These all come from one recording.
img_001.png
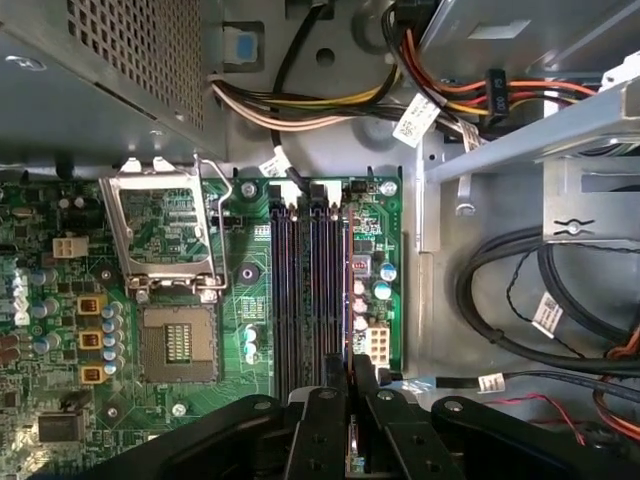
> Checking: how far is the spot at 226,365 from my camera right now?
Somewhere near 8.3 inches.
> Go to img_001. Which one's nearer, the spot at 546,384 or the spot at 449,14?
The spot at 449,14, by the look of it.
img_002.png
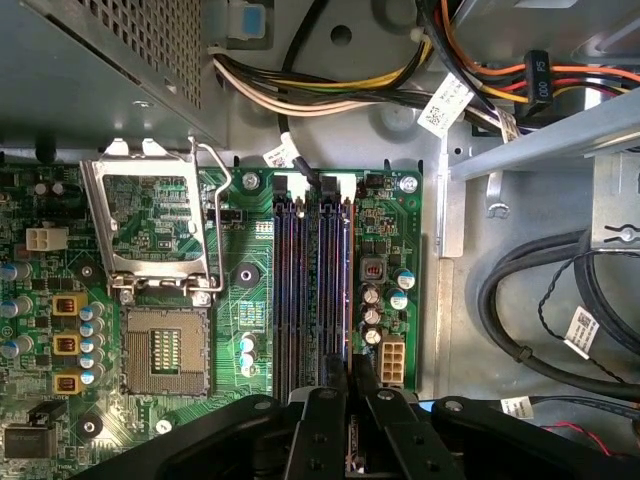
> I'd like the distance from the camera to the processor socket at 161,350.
7.3 inches from the camera.
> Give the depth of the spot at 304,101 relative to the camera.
The depth is 7.1 inches.
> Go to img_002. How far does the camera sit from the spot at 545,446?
Its depth is about 3.5 inches.
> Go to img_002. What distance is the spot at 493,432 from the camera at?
3.8 inches, roughly.
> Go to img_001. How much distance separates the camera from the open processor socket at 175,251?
Estimated at 8.1 inches.
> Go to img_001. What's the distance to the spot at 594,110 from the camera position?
3.0 inches, roughly.
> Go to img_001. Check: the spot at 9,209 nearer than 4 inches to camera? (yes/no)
No.
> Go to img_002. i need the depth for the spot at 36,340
Roughly 7.3 inches.
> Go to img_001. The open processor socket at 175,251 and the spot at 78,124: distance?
The distance is about 3.7 inches.
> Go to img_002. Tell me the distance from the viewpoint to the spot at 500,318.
7.9 inches, roughly.
